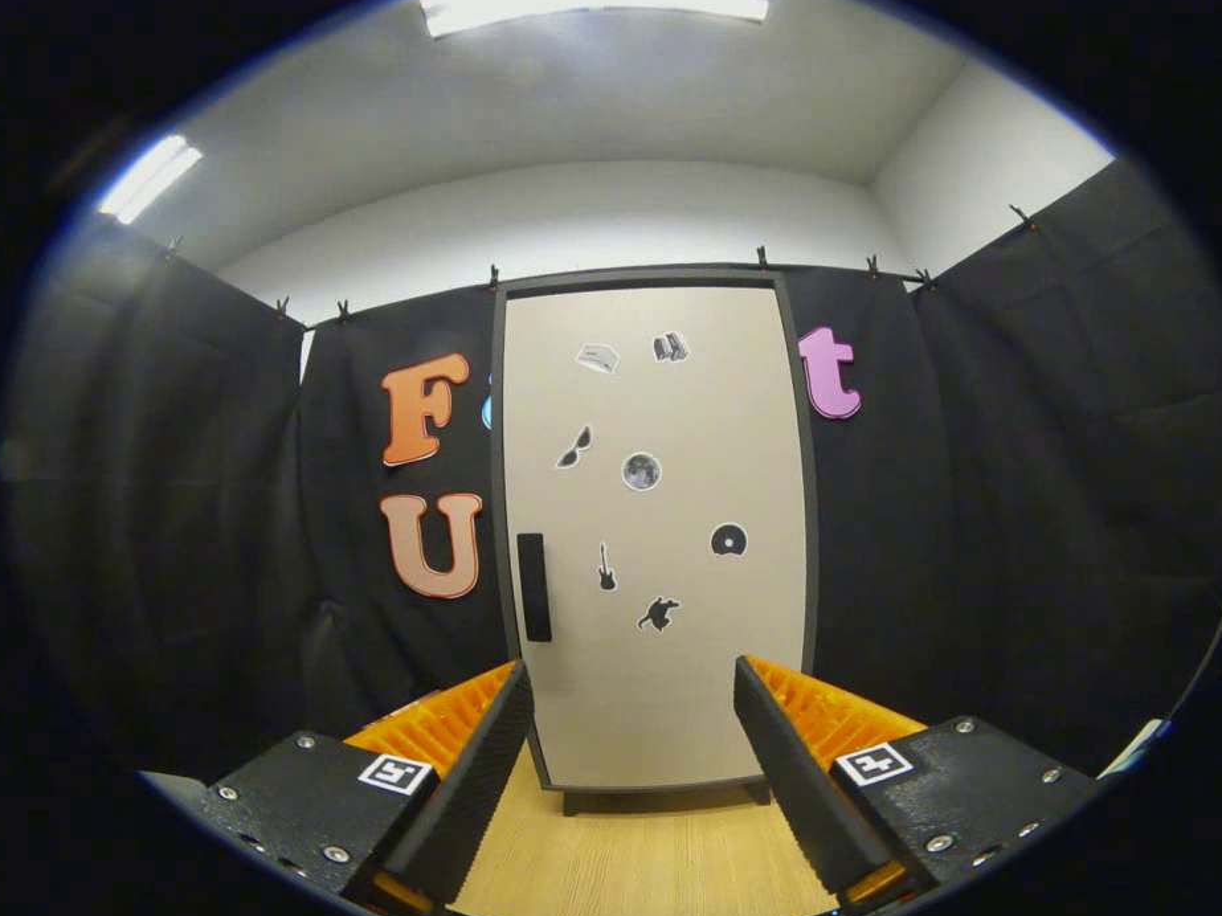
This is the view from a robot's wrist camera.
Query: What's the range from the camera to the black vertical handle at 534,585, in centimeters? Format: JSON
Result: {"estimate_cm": 48}
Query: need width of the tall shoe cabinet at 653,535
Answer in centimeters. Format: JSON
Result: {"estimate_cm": 37}
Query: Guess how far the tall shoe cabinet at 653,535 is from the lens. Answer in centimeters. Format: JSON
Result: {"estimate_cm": 49}
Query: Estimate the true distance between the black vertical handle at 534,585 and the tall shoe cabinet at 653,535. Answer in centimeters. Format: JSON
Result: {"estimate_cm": 15}
